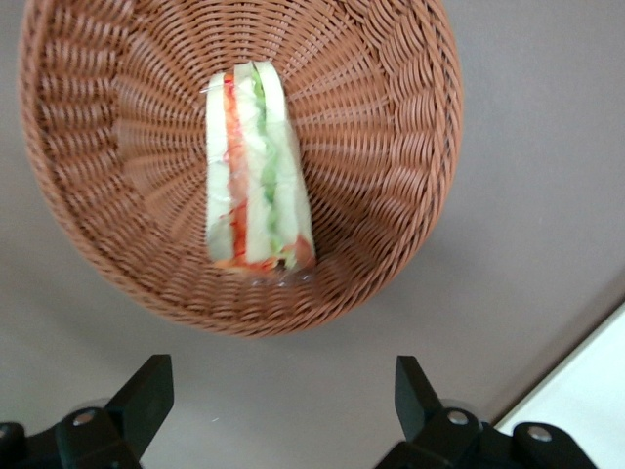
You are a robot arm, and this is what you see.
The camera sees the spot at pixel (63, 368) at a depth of 39.1 cm.
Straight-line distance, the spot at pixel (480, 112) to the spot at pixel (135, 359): 37.7 cm.
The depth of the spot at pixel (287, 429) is 36.9 cm.
